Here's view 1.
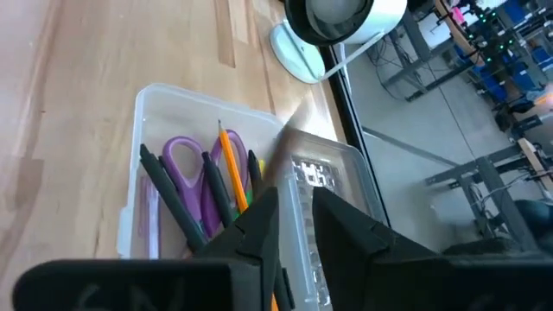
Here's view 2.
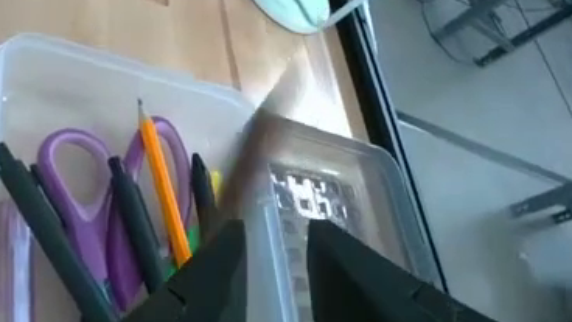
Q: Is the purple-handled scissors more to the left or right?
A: left
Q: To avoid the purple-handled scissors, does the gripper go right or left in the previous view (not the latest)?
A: right
